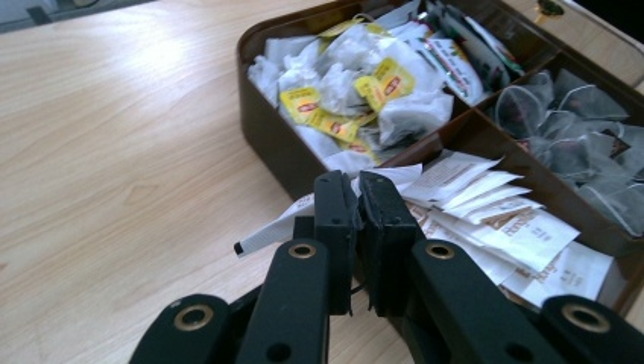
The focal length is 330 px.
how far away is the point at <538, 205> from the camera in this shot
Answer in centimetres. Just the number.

20.7

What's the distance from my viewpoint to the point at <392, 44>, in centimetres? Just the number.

23.9

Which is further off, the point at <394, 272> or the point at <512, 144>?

point at <512, 144>

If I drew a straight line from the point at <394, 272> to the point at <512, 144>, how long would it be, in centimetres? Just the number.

18.0

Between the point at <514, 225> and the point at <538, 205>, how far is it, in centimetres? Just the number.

2.9

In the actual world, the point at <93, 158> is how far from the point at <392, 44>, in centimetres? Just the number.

22.0

